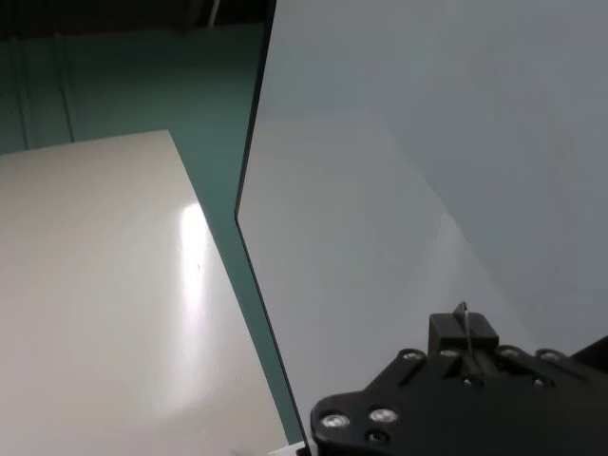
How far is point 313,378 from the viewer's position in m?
0.755

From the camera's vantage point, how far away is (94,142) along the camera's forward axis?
1869 mm

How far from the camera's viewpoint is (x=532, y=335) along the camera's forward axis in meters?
0.329

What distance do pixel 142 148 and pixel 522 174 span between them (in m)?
1.722

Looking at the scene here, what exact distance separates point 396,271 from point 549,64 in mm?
228

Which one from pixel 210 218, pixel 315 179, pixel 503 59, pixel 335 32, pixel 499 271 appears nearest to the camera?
pixel 503 59

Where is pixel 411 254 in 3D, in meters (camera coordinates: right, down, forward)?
(0.075, 0.014, 0.438)

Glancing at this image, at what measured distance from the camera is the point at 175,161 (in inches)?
73.10

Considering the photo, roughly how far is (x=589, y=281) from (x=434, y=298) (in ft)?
0.487

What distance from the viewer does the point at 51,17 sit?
2.058 meters

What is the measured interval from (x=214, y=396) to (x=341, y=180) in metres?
0.922

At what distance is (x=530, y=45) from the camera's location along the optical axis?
282 millimetres

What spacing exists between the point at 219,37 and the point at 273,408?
1597mm

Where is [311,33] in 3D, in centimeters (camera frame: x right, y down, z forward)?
(-0.2, -18.8, 53.7)

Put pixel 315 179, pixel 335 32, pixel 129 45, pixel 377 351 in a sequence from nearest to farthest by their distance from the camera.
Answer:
pixel 335 32 → pixel 377 351 → pixel 315 179 → pixel 129 45

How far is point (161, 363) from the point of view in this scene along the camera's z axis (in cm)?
135.6

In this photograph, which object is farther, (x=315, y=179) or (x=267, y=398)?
(x=267, y=398)

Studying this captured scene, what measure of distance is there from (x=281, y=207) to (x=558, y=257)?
47.4 centimetres

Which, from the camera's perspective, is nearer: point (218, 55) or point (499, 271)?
point (499, 271)

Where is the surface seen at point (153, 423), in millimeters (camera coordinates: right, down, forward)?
(-346, 407, 1259)

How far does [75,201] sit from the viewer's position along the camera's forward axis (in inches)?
65.57

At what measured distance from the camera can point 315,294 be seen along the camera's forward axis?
2.211 feet
